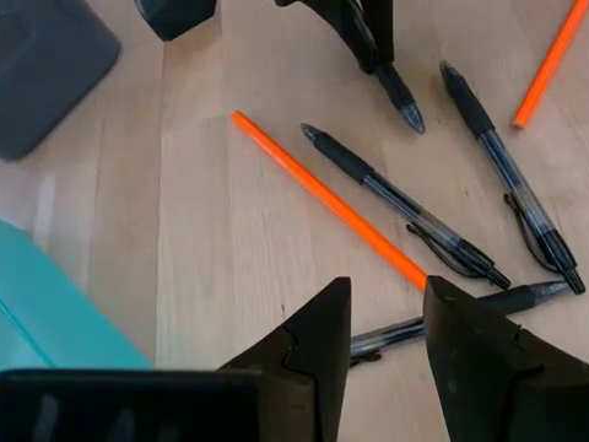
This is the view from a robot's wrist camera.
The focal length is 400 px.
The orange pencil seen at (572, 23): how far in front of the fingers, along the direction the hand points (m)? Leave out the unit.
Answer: 0.148
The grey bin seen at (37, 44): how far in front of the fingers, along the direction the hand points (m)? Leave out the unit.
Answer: 0.176
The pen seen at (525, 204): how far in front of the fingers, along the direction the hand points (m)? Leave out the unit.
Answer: 0.085
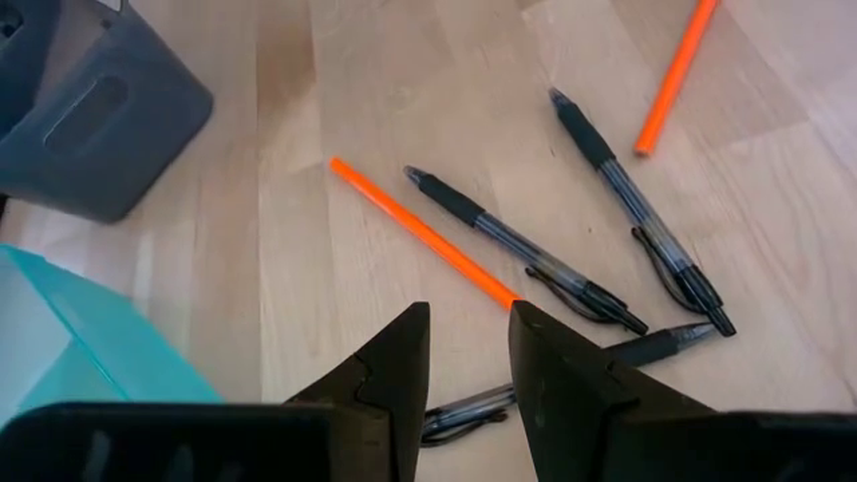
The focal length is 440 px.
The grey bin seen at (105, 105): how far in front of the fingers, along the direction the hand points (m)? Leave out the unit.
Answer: 0.172
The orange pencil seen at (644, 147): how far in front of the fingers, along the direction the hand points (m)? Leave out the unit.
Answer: 0.111
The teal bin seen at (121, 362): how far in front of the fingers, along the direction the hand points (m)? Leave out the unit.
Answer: 0.065
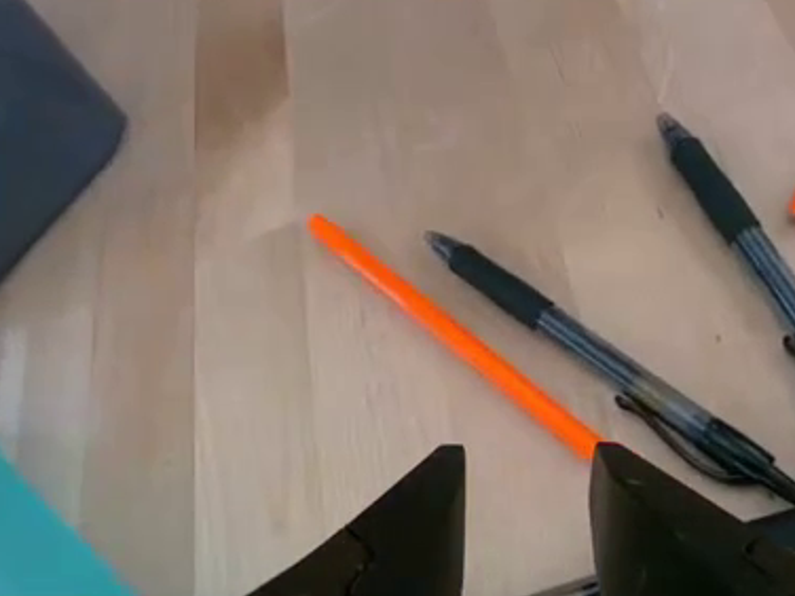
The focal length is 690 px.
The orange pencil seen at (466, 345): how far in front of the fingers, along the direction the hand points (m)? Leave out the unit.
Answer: 0.112
